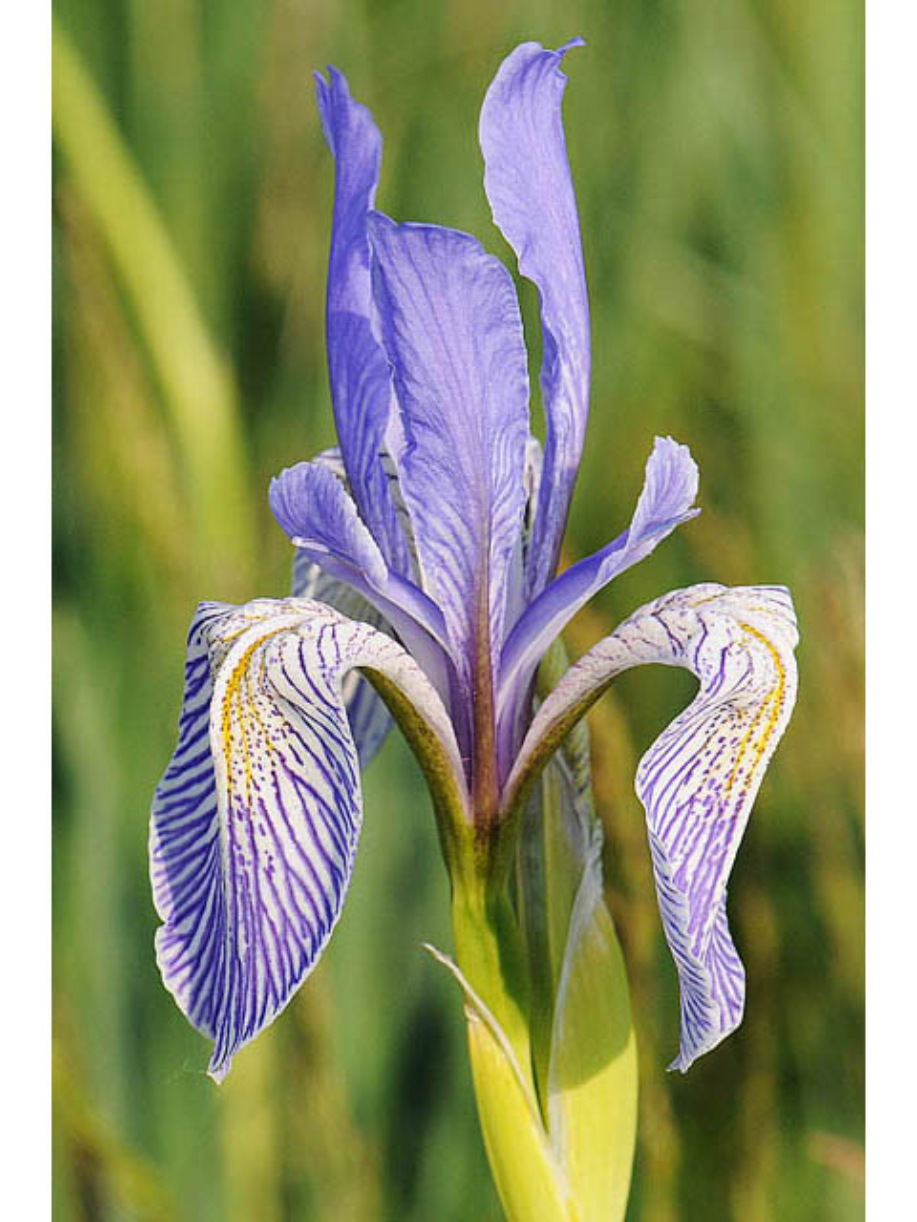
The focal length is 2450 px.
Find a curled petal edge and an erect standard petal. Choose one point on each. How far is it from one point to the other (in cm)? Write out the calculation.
Curled petal edge: at (692, 768), depth ~ 24.7 cm
Erect standard petal: at (545, 264), depth ~ 26.0 cm
Gap across the image ~ 5.5 cm
Depth gap = 26.0 - 24.7 = 1.3 cm
Distance = sqrt(gap across the image**2 + depth gap**2) = sqrt(5.5**2 + 1.3**2) = 5.7 cm
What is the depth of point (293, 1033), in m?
0.324
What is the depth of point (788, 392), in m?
0.317
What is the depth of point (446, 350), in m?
0.253
